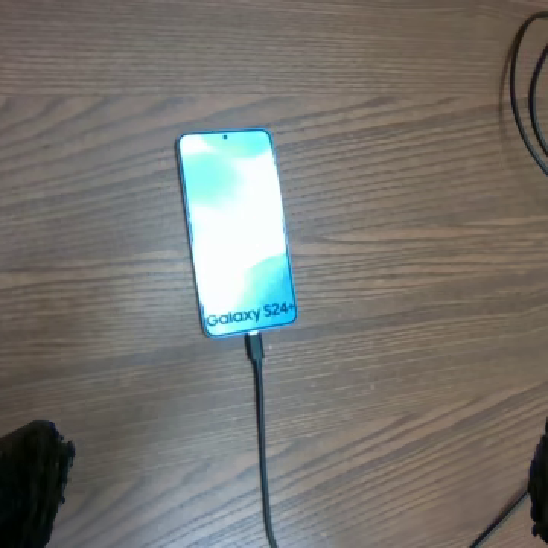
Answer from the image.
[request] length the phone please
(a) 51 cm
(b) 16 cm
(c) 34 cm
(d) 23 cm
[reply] b
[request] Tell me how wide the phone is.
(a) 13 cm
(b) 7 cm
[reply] b
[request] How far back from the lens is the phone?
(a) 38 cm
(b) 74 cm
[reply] a
